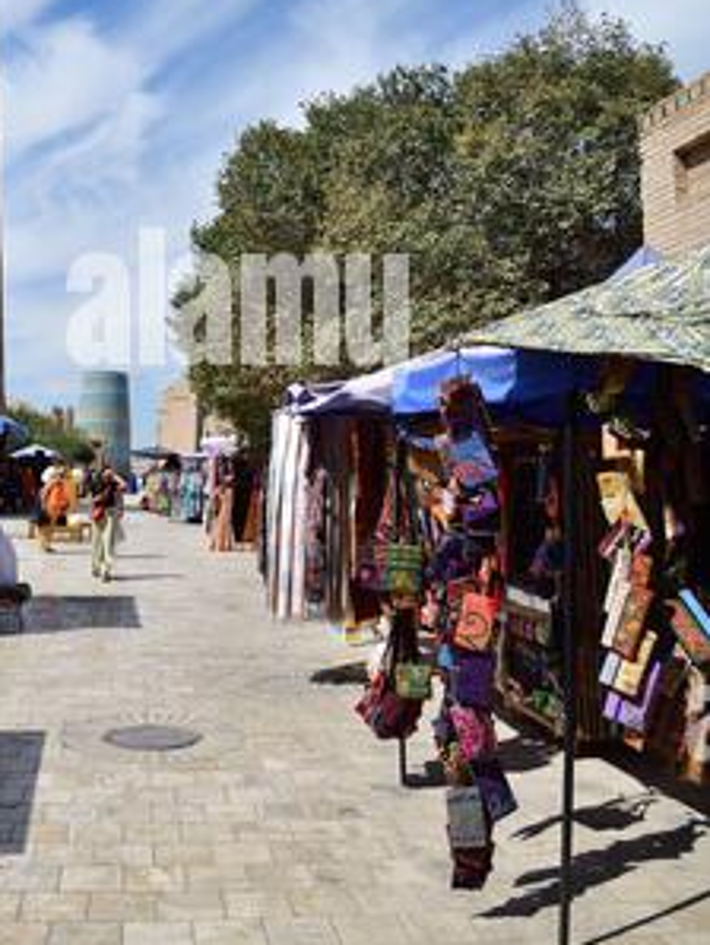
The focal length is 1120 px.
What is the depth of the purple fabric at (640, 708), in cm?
492.2
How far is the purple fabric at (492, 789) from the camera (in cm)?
479.7
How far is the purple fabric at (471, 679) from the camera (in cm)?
486.7
